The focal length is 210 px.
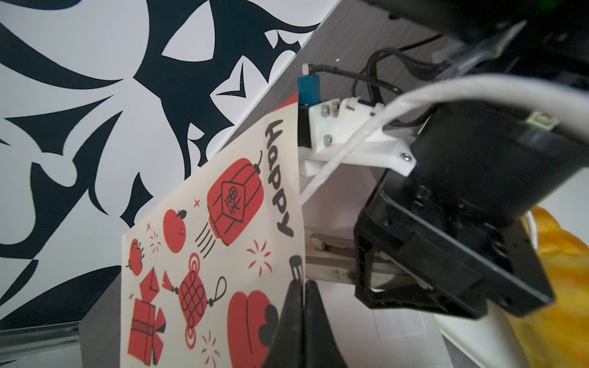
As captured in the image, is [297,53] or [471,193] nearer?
[471,193]

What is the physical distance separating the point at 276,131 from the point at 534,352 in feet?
0.825

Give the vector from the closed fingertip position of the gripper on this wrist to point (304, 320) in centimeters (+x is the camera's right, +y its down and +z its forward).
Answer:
(0.2, -0.3, -2.1)

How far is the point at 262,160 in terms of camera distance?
135 millimetres

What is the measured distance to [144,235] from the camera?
0.211 metres

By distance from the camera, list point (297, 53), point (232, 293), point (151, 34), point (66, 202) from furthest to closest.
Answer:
point (297, 53) → point (66, 202) → point (151, 34) → point (232, 293)

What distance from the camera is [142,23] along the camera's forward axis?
30.6 centimetres

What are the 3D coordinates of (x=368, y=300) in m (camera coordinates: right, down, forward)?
(0.046, 0.080, 0.142)

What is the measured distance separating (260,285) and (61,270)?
1.679 feet

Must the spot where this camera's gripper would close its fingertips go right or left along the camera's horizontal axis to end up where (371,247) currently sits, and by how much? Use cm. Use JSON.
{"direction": "right", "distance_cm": 4.2}

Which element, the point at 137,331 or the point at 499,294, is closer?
the point at 499,294

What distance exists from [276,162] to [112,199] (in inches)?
16.97

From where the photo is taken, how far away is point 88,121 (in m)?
0.316

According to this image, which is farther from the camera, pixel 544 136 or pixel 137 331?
pixel 137 331

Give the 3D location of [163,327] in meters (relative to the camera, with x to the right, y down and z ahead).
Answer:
(-0.112, 0.114, 0.166)

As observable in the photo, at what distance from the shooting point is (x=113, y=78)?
313mm

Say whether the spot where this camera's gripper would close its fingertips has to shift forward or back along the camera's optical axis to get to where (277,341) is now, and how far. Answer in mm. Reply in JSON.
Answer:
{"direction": "back", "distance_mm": 31}

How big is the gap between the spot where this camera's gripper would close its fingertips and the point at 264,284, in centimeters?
2.8

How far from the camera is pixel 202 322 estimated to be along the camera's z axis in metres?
0.138

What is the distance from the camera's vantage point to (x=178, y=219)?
0.626ft

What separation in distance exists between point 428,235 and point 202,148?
465mm

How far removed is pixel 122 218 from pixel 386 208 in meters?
0.514

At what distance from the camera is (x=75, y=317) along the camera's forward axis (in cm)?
44.2

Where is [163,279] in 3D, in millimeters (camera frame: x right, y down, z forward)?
(-125, 87, 185)

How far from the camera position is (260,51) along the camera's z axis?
0.444 metres

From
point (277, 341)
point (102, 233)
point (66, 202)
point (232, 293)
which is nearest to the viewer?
point (277, 341)

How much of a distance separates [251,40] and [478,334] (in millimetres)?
535
